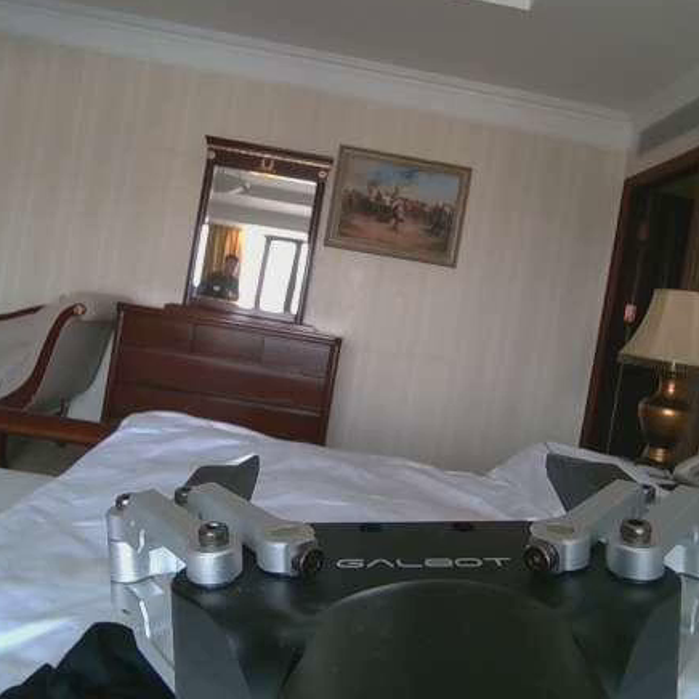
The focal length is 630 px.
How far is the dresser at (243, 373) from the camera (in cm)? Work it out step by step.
True span ~ 110.0 cm
Edge pixels: (111, 360), (333, 382)
Span in pixels = sqrt((333 - 111)**2 + (382 - 360)**2) = 223 px
Depth = focal length * true span / span in pixels = 630 * 110.0 / 223 = 310.8 cm
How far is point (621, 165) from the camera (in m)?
3.735
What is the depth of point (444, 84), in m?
3.648
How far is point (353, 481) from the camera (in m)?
1.422
